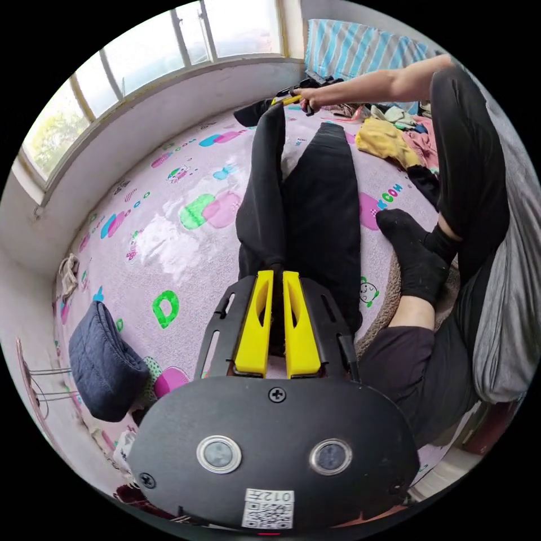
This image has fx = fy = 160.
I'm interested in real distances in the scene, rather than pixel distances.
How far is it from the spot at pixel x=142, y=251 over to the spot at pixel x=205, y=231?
25.3 centimeters
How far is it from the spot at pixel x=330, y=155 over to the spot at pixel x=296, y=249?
42.5 centimeters
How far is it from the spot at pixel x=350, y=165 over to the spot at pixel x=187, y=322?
69.6 centimeters
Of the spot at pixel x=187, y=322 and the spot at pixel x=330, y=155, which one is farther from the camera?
the spot at pixel x=330, y=155
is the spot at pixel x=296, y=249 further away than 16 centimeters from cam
yes
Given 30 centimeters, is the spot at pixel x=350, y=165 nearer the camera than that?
no
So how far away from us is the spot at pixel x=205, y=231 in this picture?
41.6 centimeters
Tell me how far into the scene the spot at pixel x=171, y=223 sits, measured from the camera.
44.7 centimeters
